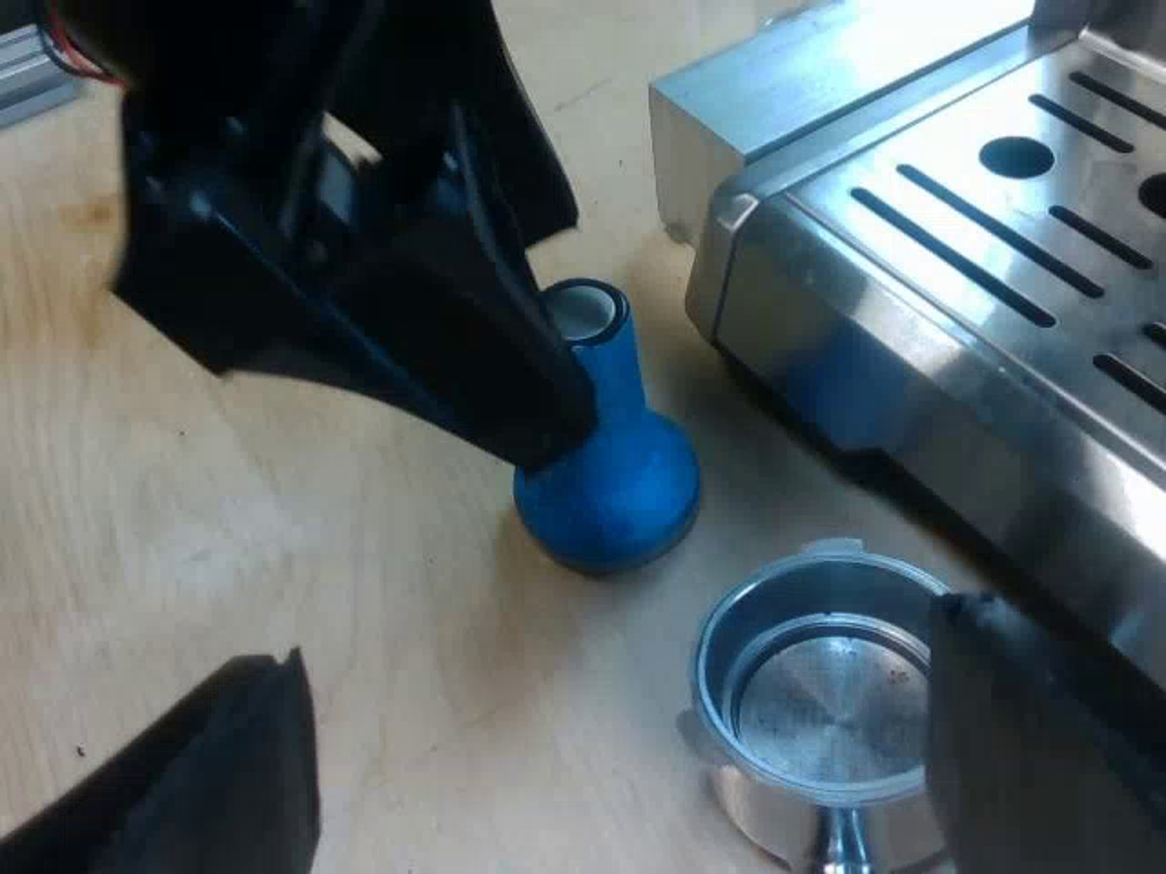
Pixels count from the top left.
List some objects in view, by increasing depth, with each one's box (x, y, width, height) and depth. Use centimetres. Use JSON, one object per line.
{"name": "silver espresso machine", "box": [650, 0, 516, 872], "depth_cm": 27.8}
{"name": "blue coffee tamper", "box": [514, 279, 186, 295], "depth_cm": 28.5}

